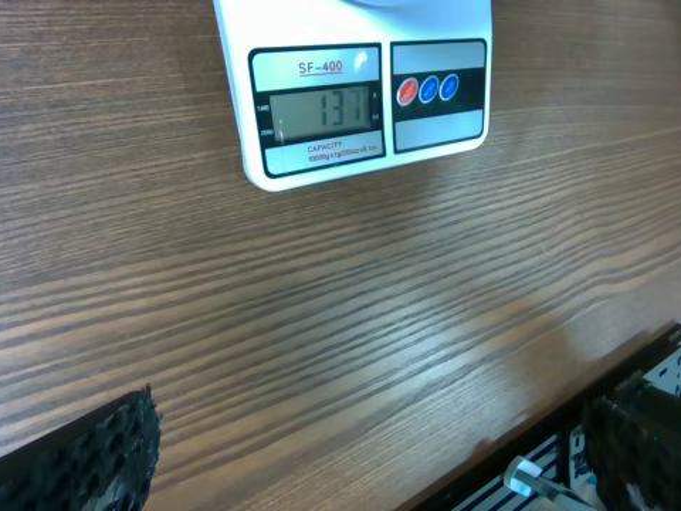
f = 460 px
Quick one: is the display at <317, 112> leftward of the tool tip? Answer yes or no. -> yes
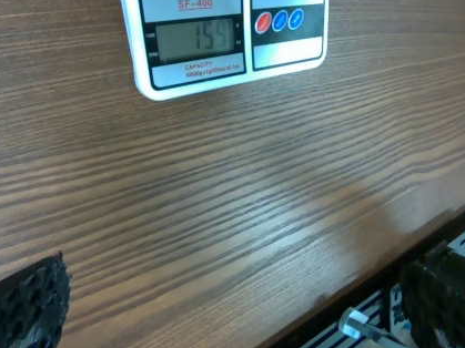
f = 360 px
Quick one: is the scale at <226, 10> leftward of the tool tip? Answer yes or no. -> yes
